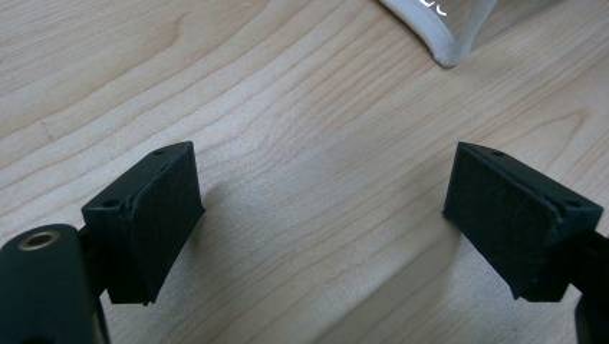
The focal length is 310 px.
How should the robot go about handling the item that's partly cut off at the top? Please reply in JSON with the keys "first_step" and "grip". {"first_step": "move the camera toward the top of the view so the whole item can be seen", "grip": "close gently, since it is unclear how firm the item is"}
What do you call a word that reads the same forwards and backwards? A palindrome
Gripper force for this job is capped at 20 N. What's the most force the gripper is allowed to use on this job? The gripper force is capped at 20 N.
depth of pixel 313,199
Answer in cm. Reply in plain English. Depth: 11.0 cm.
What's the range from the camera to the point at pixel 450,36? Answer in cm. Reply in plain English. I'd estimate 13.2 cm.
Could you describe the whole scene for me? A pale surface with wavy wood grain fills most of the view. Two black gripper fingers reach in from the lower left and lower right with nothing between them. At the top, right of centre, part of a grey item with white markings is cut off by the edge of the photo.
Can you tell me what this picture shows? It shows a close view of a surface with a wood-grain pattern, with two dark gripper fingers held apart above it and part of a grey item at the top edge.
